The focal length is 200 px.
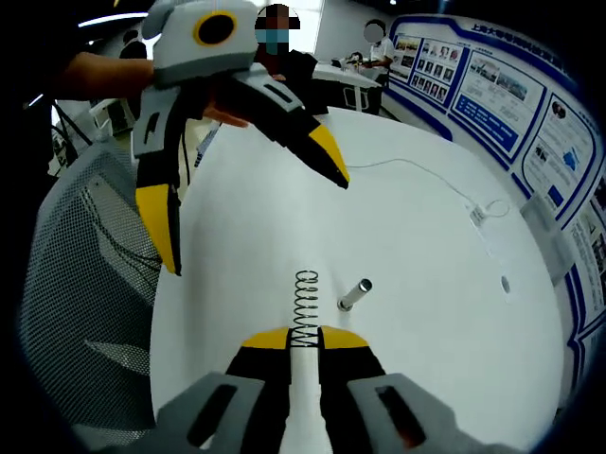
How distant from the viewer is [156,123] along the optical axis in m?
0.080

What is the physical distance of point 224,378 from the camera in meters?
0.051

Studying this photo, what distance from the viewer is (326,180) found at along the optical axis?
0.329 meters

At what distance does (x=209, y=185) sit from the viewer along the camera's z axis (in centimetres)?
28.6

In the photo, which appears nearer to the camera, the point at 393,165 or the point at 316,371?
the point at 316,371

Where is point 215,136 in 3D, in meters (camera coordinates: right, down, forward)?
(-0.208, -0.224, 0.386)

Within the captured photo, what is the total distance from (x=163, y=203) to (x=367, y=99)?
2521mm

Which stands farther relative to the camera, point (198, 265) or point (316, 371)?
point (198, 265)

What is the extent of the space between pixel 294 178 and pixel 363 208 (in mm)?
122

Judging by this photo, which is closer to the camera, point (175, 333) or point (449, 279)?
point (175, 333)

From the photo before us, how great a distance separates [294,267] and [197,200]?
179mm

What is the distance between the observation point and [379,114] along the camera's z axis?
3217 millimetres

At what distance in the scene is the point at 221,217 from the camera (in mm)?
252

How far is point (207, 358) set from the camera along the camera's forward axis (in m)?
0.148

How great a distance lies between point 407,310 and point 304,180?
24.7cm

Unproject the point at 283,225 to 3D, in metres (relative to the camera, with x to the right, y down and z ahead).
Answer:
(-0.029, -0.011, 0.257)

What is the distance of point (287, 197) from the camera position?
0.950 ft

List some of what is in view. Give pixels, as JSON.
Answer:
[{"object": "spring", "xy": [305, 307]}]
